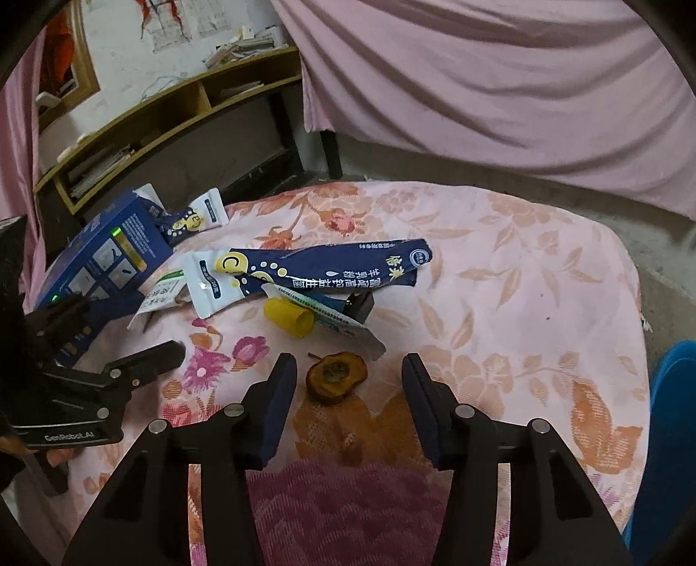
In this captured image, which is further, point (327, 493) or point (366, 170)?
point (366, 170)

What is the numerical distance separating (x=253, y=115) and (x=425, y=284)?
1.320m

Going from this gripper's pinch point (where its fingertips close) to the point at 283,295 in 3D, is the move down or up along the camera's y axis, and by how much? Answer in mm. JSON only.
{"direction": "up", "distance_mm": 34}

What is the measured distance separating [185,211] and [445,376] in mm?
270

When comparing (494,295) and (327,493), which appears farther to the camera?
(494,295)

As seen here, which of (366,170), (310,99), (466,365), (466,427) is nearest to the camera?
(466,427)

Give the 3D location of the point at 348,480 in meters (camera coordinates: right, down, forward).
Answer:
(0.001, 0.075, 0.086)

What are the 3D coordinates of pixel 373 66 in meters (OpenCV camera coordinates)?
(0.094, -0.749, 0.658)

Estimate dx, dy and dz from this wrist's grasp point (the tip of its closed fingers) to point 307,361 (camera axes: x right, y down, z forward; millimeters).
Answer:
(-20, -1, 1)

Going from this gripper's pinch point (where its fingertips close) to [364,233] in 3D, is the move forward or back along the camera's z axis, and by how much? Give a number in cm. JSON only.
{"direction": "forward", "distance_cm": 6.8}

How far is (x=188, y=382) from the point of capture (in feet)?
0.407

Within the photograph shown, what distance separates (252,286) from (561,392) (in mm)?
178

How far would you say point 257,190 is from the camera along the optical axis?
1216 millimetres

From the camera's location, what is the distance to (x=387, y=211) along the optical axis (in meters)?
0.203

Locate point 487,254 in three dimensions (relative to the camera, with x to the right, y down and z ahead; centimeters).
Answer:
(9.6, -2.4, 16.0)

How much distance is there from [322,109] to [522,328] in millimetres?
1098

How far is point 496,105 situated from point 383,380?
0.869 m

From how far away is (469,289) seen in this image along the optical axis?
0.496 feet

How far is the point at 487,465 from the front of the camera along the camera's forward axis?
1.97 inches

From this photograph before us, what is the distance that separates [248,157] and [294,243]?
1198 millimetres

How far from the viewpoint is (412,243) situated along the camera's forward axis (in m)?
0.157

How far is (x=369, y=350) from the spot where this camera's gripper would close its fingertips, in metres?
0.013

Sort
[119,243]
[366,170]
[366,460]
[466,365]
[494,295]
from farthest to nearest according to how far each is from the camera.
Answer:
[366,170]
[119,243]
[494,295]
[466,365]
[366,460]

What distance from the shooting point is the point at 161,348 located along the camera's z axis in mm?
124

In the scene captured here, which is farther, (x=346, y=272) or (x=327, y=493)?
(x=346, y=272)

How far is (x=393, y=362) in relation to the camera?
0.411ft

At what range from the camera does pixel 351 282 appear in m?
0.144
